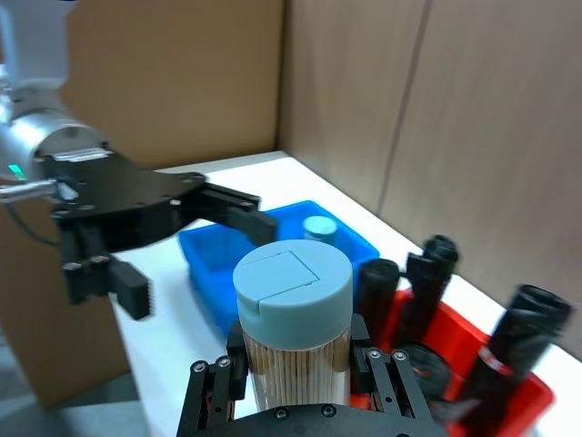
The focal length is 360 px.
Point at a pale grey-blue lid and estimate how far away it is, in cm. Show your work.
Location: (294, 287)
Endpoints: (237, 298), (352, 291)
Apparent span = √((352 − 237)² + (298 − 291)²) = 115 px
Actual span ≈ 4.2 cm
Distance from the camera = focal length × actual span / apparent span = 360 × 4.2 / 115 = 13.1 cm
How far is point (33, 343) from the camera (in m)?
0.82
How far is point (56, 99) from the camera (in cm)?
26.1
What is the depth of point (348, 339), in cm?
14.1
